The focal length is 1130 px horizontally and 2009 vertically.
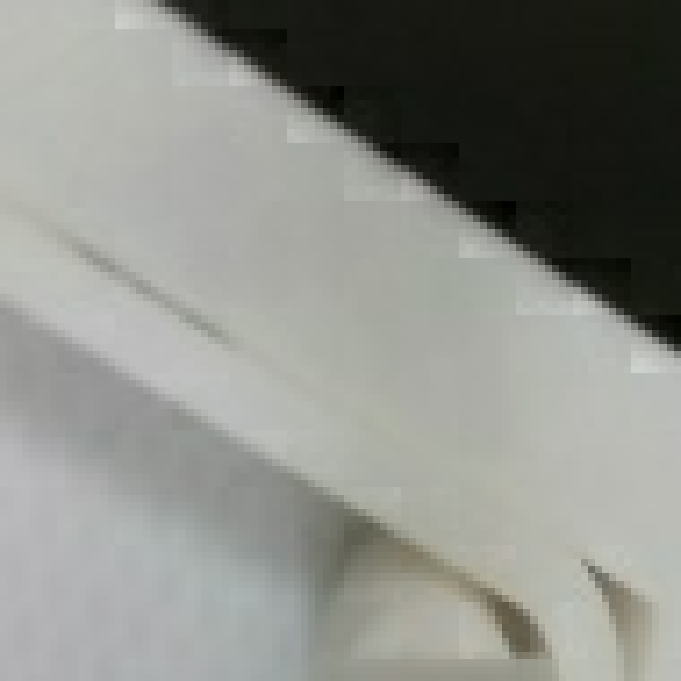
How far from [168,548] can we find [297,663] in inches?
0.92

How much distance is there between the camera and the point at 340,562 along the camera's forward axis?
7.28 inches

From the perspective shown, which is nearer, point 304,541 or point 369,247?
point 369,247

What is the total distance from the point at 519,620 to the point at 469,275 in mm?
31

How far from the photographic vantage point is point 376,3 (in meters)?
0.18

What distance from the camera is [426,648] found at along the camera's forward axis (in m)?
0.16

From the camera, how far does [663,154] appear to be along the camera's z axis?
0.19m

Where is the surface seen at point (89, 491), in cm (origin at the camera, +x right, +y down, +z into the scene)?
(-4.0, 1.4, 18.2)

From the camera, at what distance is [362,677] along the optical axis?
0.15 metres

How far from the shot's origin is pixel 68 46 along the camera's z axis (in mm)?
154

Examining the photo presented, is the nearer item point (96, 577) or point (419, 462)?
point (419, 462)

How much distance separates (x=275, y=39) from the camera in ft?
0.60

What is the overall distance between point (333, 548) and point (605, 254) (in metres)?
0.05

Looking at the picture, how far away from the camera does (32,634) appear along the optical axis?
0.602ft

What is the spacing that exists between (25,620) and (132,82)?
5.7 centimetres

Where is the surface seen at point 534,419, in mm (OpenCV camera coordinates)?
(28, 6, 162)

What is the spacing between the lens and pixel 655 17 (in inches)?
7.32

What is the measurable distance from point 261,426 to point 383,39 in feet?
0.15

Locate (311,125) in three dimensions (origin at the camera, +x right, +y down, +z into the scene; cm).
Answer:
(-0.4, -1.7, 15.7)

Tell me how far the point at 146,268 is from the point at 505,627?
0.197 feet

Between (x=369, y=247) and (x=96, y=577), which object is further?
(x=96, y=577)
